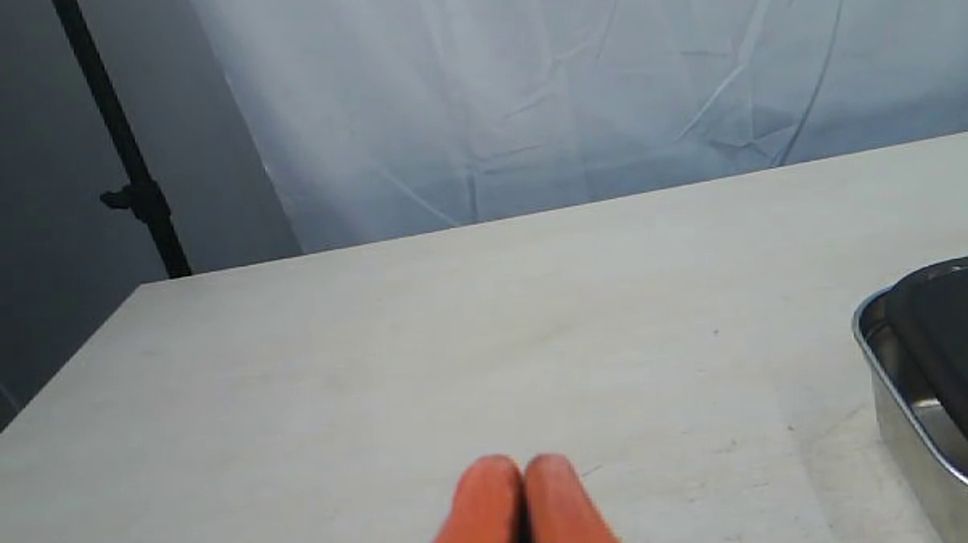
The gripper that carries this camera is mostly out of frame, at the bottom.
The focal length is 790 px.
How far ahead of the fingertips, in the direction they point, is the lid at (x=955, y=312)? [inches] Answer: about 9.9 inches
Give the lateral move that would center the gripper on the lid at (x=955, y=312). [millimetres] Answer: right: 208 millimetres
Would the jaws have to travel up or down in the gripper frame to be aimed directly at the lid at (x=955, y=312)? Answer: down
